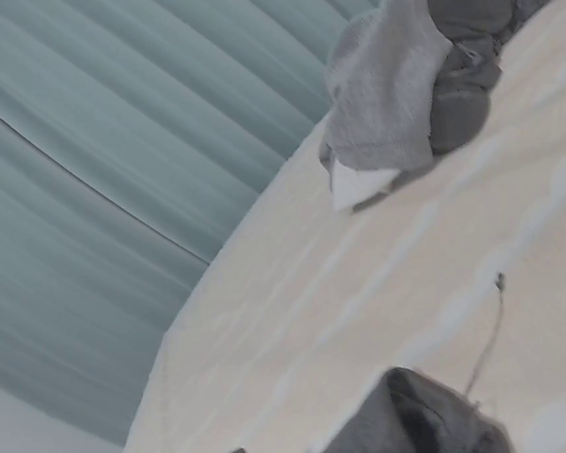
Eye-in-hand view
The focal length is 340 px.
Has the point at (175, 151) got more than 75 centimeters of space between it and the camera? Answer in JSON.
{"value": true}
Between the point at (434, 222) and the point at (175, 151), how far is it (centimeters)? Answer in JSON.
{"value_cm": 145.6}
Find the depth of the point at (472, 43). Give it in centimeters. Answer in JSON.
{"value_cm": 27.9}
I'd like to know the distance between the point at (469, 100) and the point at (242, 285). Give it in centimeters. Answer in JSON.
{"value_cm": 45.5}
